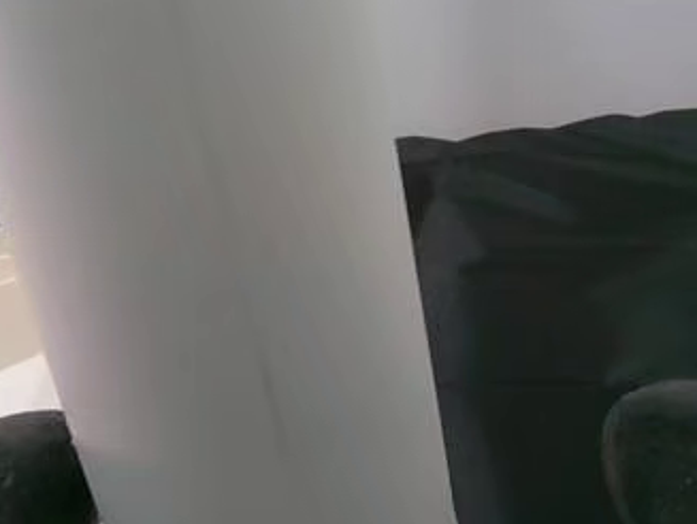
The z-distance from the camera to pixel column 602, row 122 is 571 millimeters.
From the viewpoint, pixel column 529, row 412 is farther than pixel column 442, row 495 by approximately 167 millimeters.
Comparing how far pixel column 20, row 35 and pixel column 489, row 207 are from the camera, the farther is pixel column 489, row 207.
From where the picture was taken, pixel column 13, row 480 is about 75 millimeters away.
